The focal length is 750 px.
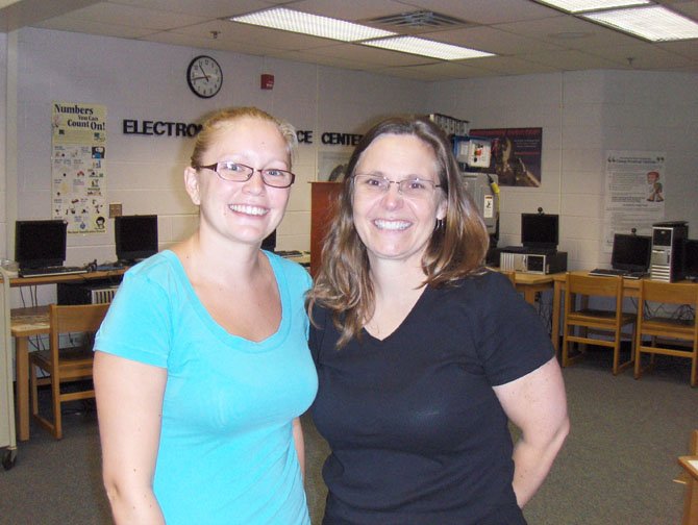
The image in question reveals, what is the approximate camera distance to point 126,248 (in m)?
5.93

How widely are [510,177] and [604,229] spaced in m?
1.16

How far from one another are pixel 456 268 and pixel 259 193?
1.49ft

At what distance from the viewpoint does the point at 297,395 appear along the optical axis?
1541 mm

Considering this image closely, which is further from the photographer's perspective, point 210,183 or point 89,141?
point 89,141

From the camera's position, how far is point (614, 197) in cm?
738

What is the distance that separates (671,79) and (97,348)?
708cm

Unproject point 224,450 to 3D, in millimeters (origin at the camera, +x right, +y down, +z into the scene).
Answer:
(-242, 365, 1447)

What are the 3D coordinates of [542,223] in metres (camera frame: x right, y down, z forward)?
(1.93, -0.39, 7.44)

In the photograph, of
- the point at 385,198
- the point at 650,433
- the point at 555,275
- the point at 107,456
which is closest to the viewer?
the point at 107,456

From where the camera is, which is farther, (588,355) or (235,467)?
(588,355)

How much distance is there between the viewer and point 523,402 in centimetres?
154

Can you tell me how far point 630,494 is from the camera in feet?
13.0

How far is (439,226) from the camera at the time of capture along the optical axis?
1.72m

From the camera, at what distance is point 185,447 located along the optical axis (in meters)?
1.42

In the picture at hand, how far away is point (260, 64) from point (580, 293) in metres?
3.60

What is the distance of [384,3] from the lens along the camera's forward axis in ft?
15.1

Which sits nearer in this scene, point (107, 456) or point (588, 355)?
point (107, 456)

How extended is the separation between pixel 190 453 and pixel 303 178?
6.16 meters

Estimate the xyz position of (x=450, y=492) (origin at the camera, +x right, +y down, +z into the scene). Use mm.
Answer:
(203, 459, 1489)

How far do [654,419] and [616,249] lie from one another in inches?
88.8

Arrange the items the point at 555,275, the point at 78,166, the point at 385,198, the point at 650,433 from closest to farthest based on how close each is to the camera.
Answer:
the point at 385,198
the point at 650,433
the point at 78,166
the point at 555,275

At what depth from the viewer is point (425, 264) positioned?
1.66 meters
